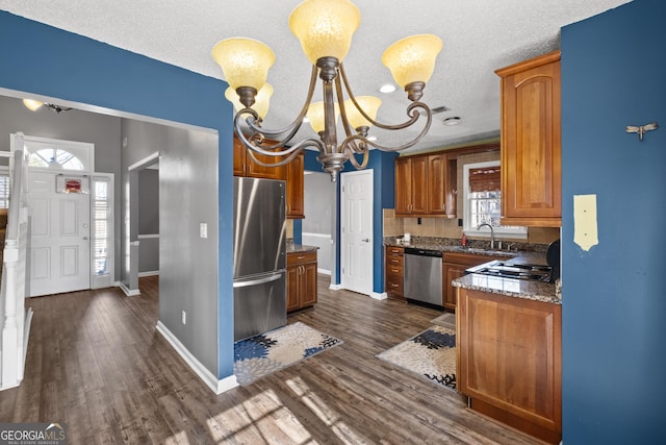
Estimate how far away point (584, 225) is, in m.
1.675
